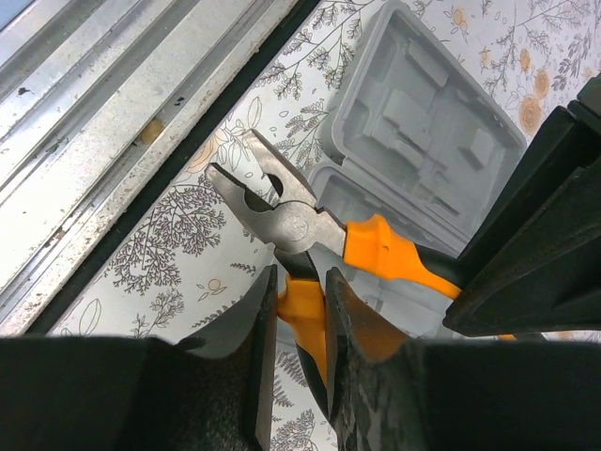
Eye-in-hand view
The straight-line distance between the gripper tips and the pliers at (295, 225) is 0.03 m.
